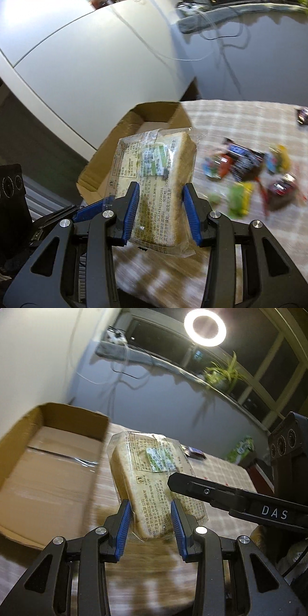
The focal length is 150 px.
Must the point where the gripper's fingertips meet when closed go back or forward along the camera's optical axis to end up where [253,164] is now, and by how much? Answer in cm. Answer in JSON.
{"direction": "forward", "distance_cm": 3.6}

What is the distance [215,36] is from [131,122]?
1.775ft

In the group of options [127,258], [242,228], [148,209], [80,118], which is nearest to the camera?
[242,228]

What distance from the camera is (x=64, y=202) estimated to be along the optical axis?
47.0 cm

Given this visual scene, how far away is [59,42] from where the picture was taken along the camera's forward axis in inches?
9.76

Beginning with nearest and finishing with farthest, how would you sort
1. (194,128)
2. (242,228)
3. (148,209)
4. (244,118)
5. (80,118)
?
(242,228), (148,209), (244,118), (194,128), (80,118)

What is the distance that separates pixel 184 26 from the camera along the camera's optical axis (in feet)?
1.51

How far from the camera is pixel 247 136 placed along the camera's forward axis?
22.2cm

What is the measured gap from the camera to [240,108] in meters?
0.27

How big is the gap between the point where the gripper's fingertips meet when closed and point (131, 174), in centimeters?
3.2

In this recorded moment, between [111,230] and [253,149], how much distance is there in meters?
0.24

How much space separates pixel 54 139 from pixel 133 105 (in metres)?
0.30

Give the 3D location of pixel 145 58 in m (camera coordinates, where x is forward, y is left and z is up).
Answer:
(0.464, 0.035, 0.356)

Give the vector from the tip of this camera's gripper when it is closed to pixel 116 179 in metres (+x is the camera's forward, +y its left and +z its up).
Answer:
(0.018, 0.044, 0.006)

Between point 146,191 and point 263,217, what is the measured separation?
16.2 cm

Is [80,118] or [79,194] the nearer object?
[80,118]

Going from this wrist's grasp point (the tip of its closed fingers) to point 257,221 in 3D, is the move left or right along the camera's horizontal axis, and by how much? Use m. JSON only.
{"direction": "right", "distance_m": 0.055}

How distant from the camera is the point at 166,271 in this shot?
0.543 ft

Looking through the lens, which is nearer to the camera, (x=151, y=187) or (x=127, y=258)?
(x=151, y=187)

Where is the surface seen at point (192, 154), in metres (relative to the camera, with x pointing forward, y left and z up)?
(0.131, -0.036, -0.001)

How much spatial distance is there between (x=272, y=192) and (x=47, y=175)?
0.59 meters

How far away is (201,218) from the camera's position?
7.5 cm

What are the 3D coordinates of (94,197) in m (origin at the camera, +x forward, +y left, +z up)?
(0.320, 0.143, -0.105)

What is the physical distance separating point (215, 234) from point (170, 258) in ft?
0.52

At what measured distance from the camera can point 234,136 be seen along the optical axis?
239 millimetres

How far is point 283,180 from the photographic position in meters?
0.12

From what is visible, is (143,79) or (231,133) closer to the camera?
(231,133)
